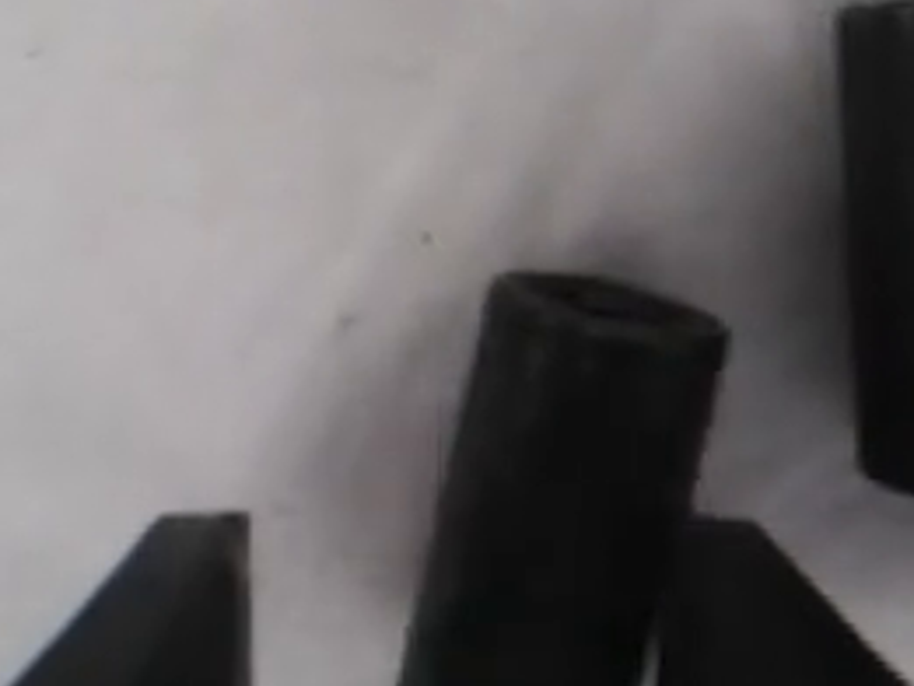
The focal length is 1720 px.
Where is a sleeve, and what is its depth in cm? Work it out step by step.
Position in the image: (555, 523)
Endpoints: (434, 501), (672, 561)
Span in the image = sqrt((672 - 434)^2 + (561 - 501)^2) = 245 px
Real span: about 1.6 cm
Distance = focal length * real span / span in the image = 1720 * 1.6 / 245 = 11.2 cm
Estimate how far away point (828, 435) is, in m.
0.128
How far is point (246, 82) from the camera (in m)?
0.129
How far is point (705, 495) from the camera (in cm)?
12.9
